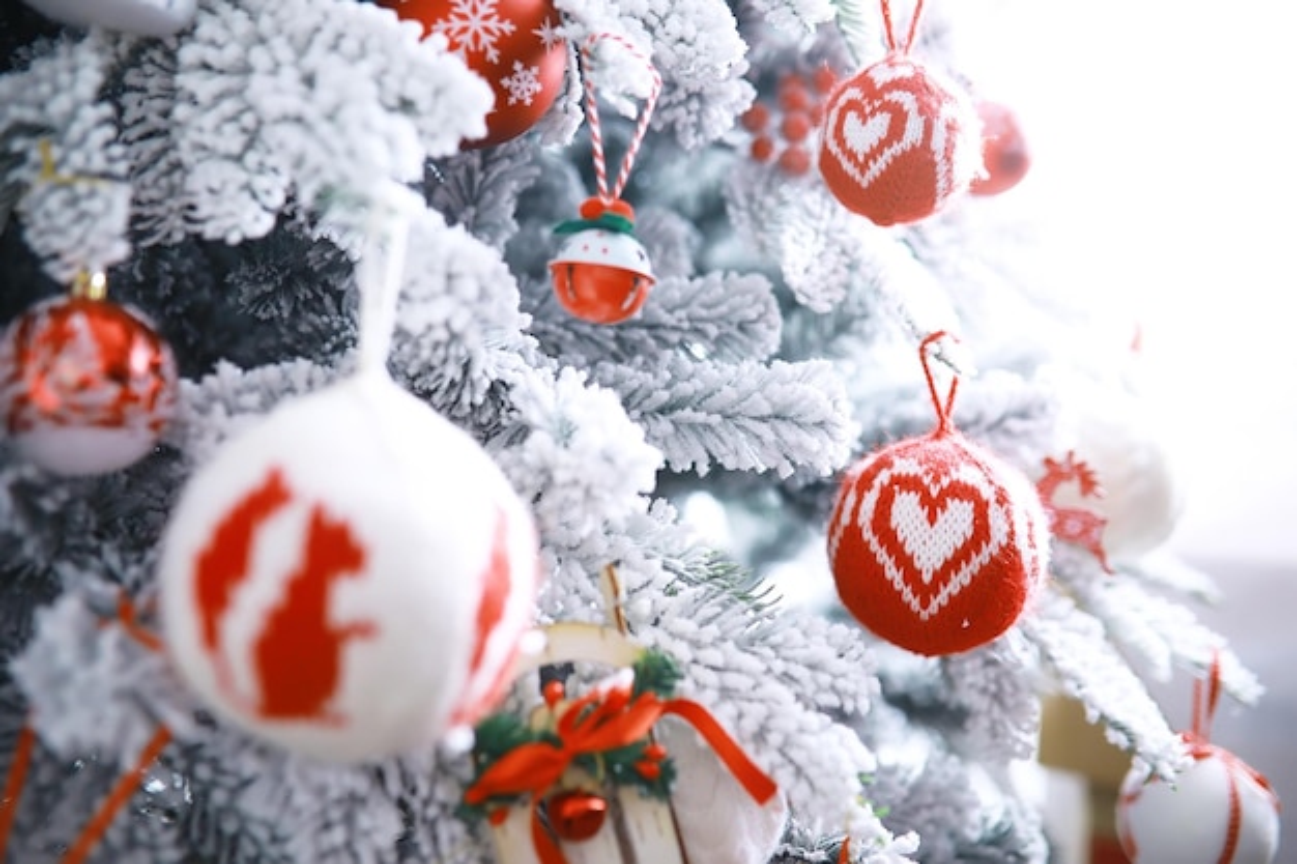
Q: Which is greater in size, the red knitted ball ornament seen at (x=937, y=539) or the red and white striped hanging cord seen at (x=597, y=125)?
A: red knitted ball ornament
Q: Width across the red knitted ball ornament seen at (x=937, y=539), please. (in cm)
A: 7.6
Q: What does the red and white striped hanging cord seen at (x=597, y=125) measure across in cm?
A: 2.3
